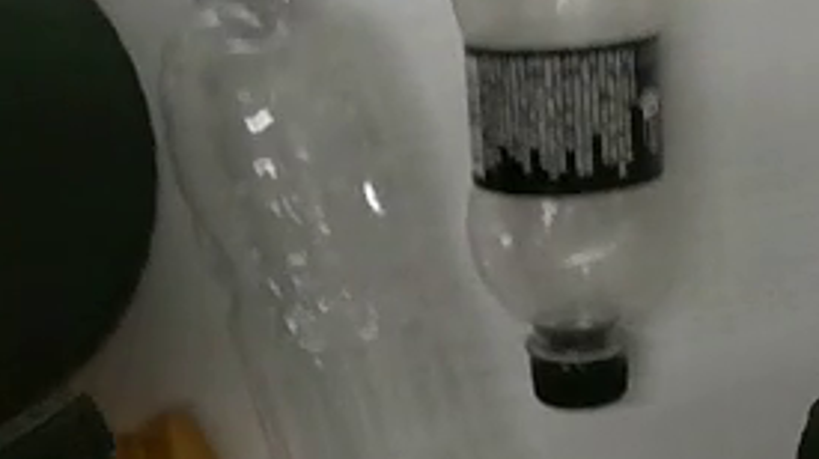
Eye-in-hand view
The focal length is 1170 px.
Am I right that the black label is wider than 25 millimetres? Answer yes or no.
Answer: Yes
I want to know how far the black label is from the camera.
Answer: Approx. 312 millimetres
